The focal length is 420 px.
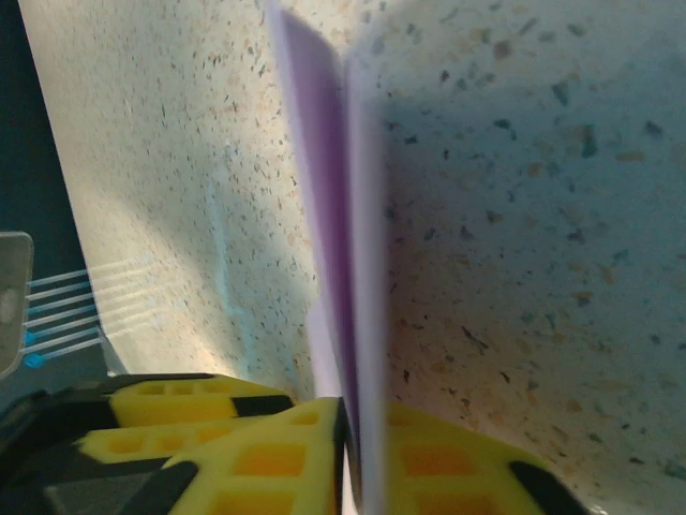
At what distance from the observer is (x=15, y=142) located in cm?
48.8

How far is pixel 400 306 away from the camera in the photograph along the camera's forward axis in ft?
0.34

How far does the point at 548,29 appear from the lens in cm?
6.3

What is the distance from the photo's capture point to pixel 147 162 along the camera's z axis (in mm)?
232

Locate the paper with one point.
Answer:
(332, 215)

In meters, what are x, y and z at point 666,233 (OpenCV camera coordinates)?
(0.045, -0.004, 0.058)

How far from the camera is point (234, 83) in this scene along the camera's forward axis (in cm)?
13.8

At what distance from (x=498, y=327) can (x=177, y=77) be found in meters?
0.16

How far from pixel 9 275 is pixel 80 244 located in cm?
50.7

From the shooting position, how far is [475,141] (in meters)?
0.08

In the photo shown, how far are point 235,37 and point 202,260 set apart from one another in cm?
10.6

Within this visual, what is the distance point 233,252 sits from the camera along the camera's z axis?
0.17 m

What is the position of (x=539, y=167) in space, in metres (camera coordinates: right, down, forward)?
(0.032, -0.016, 0.069)

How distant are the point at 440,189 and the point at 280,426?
0.180 ft

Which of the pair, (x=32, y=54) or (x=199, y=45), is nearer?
(x=199, y=45)

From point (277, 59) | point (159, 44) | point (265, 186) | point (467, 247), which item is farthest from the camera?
point (159, 44)

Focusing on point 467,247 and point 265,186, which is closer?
point 467,247

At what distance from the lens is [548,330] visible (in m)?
0.07
